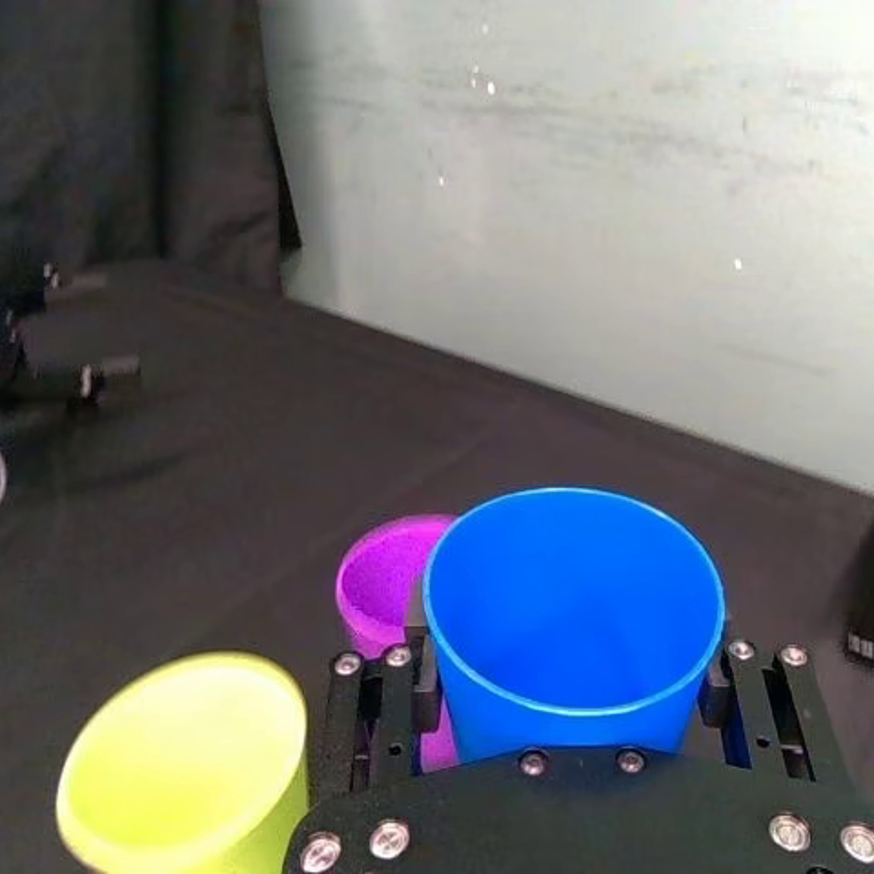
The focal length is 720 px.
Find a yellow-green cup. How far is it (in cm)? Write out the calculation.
Location: (184, 778)
Endpoints: (66, 762), (304, 762)
Size in the image = 304 - 66 = 238 px
Actual size ≈ 6.5 cm
Depth = focal length × actual size / size in the image = 720 × 6.5 / 238 = 19.7 cm
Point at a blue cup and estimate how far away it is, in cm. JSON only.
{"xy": [576, 601], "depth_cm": 18.9}
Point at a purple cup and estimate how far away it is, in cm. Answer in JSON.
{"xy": [383, 569], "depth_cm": 27.9}
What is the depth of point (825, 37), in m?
0.581
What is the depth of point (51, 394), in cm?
37.1
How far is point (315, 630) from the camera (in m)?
0.346
